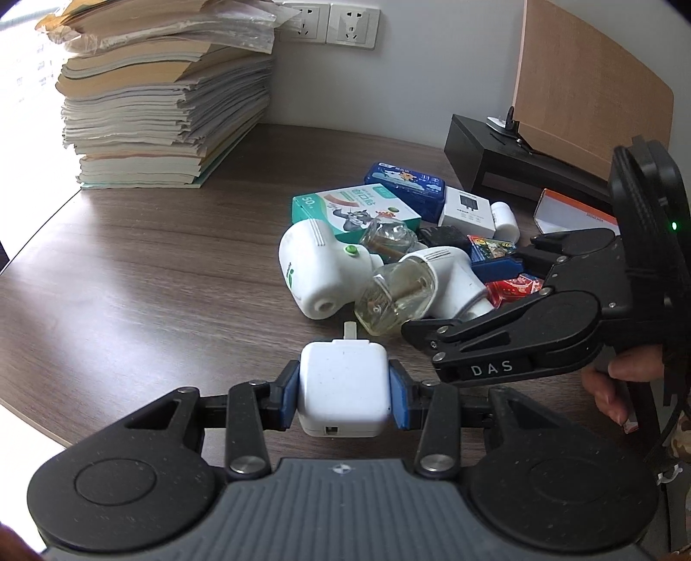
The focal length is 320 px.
I want to know how far the surface at column 581, row 401 is from the camera. Give it in millimetres.
193 mm
How much is the distance from the surface at column 581, row 401 to the surface at column 508, row 224 (millimetres)?
196 mm
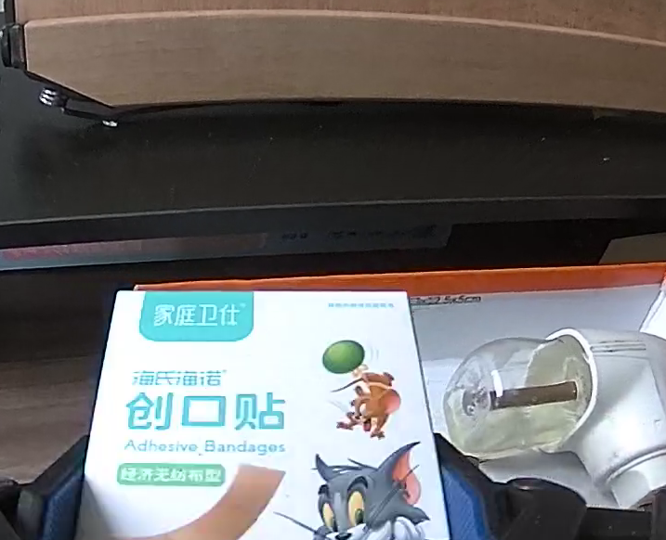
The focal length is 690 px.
I want to know how far the surface at column 309, row 46 is from the camera. Give it in millimetres.
256 mm
How much is the distance from the surface at column 121, row 218 to the surface at column 309, row 46 (millimetres)?
99 mm
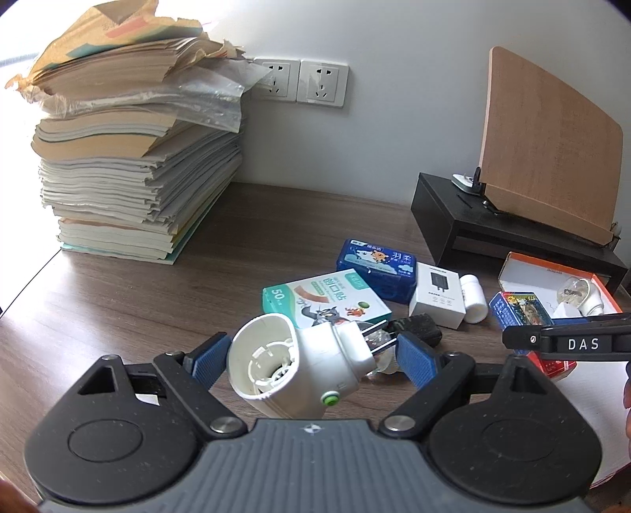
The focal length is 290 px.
I want to know how far the surface at column 249, row 34 is from the camera. Give it in millimetres.
389 mm
How much is the distance from the surface at column 111, row 244 to the surface at column 249, row 34 (millimetres)?
419 mm
